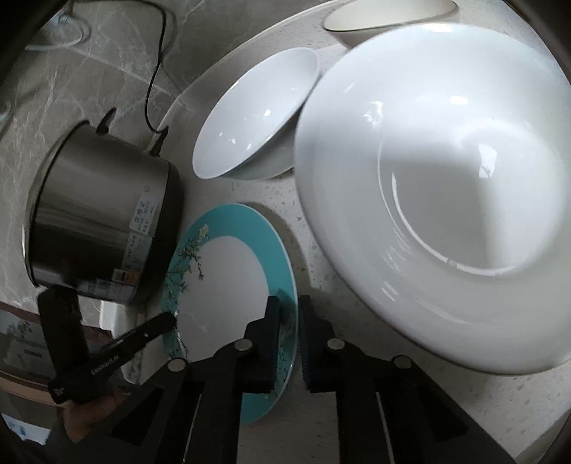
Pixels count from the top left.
* **pixel of the large white deep plate:** (446,214)
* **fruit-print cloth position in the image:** fruit-print cloth not found
* **lens-to-speckled countertop at (309,425) distance:** 9.5 centimeters
* **steel cooker pixel:** (104,214)
